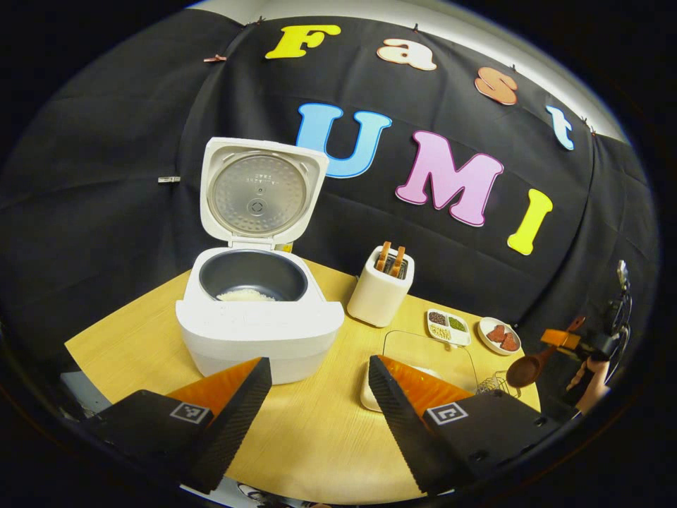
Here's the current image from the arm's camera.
<question>What's the straight distance from the surface at column 199, row 289 over to the surface at column 322, row 111?</question>
<answer>~74.4 cm.</answer>
<question>Could you tell me how far apart the surface at column 374, row 167 and the surface at column 501, row 300 really are?</question>
<answer>~81.7 cm.</answer>
<question>Which object, the surface at column 200, row 383 or the surface at column 322, row 111, has more distance to the camera?</question>
<answer>The surface at column 322, row 111.</answer>
<question>What's the range from the camera to the surface at column 501, row 300?</question>
<answer>~78.0 cm.</answer>
